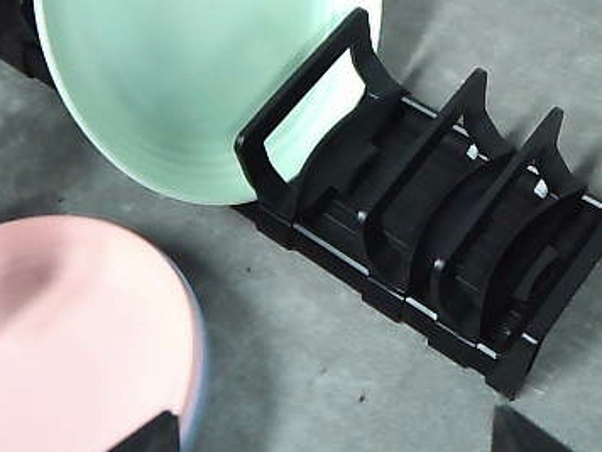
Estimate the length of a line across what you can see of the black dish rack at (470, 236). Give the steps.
Actual size ≈ 17.2 cm
Edge pixels: (292, 73), (589, 271)
Apparent size = √((589 - 292)² + (271 - 73)²) = 357 px
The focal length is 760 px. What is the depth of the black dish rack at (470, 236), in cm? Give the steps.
Distance from the camera = focal length × actual size / apparent size = 760 × 17.2 / 357 = 36.6 cm
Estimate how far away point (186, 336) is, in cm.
35.6
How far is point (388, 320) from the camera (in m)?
0.403
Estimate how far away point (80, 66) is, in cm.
34.8
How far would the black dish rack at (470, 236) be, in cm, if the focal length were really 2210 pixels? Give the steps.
Distance from the camera = focal length × actual size / apparent size = 2210 × 17.2 / 357 = 106.5 cm
